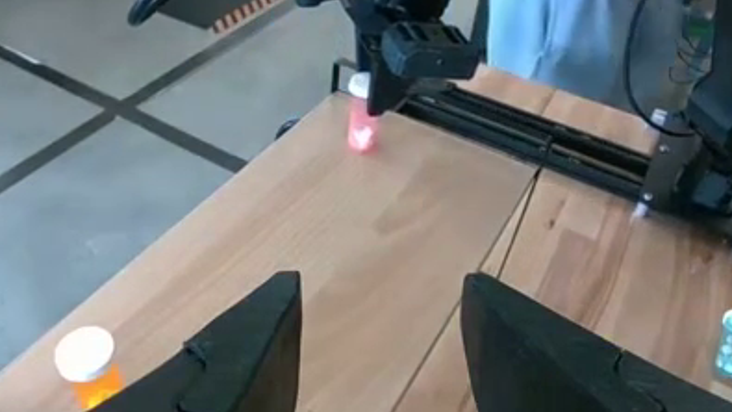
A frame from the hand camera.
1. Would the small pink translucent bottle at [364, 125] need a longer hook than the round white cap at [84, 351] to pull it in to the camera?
Yes.
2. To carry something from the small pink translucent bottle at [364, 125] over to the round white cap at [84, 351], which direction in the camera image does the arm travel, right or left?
Left.
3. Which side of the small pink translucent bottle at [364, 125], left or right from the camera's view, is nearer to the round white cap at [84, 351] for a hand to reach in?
Left.
